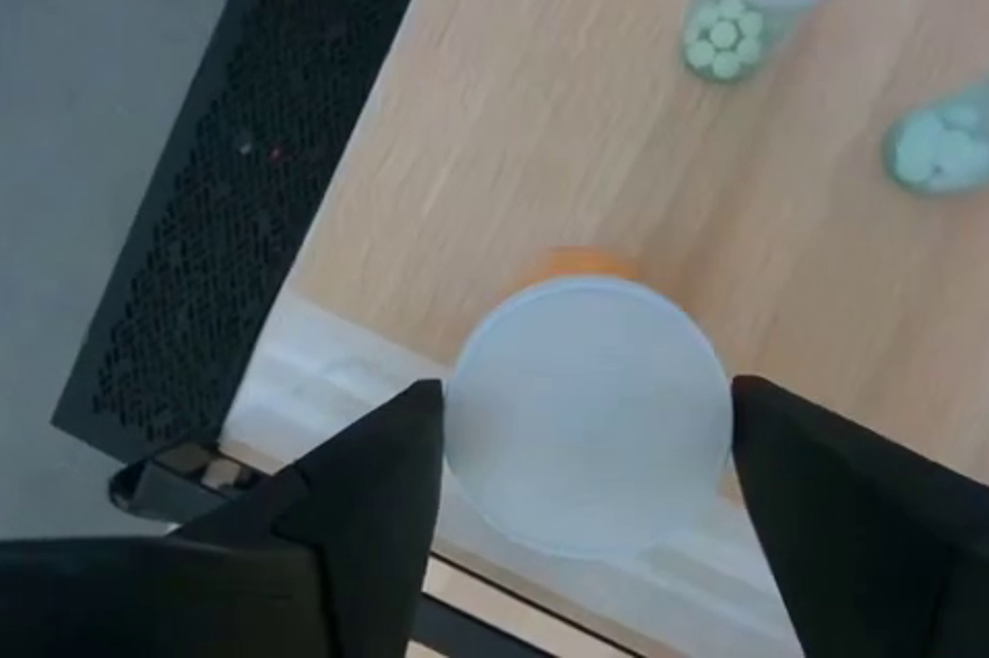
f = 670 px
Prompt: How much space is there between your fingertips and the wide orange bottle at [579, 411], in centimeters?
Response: About 0.6 centimetres.

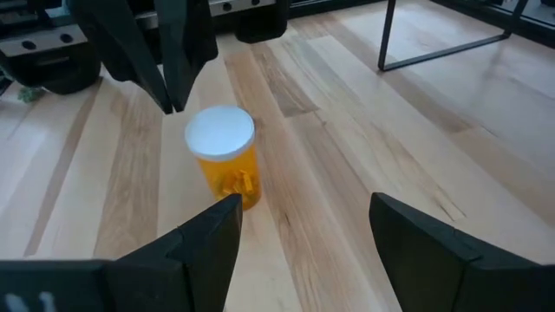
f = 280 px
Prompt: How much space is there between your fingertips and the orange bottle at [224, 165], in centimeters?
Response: About 9.0 centimetres.

